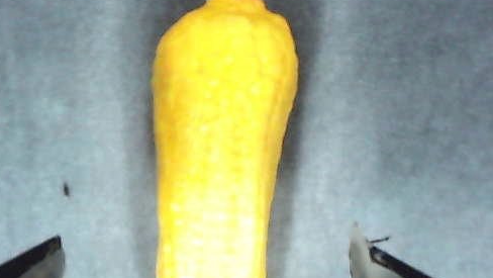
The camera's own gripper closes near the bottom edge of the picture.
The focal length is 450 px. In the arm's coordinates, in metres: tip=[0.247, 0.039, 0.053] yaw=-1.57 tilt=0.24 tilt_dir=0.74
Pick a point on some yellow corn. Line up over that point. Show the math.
Yellow corn: at (218, 194)
Where the gripper would land: (225, 241)
Error right in the image: about -0.003 m
Error up in the image: about 0.015 m
Image right, in the arm's axes = (cos(yaw), sin(yaw)) = (cos(-1.57), sin(-1.57)) = (0.001, -1.000)
Image up, in the arm's axes = (-sin(yaw), cos(yaw)) = (1.000, 0.001)
Move = error right * image right + error up * image up = -0.003 * (0.001, -1.000) + 0.015 * (1.000, 0.001) = (0.015, 0.003) m
Goal = tip + move = (0.247, 0.039) + (0.015, 0.003) = (0.262, 0.042) m
Length of the move = sqrt(0.015^2 + 0.003^2) = 0.015 m
Lined up before the move (within 0.02 m)? 0.015 < 0.02, so yes
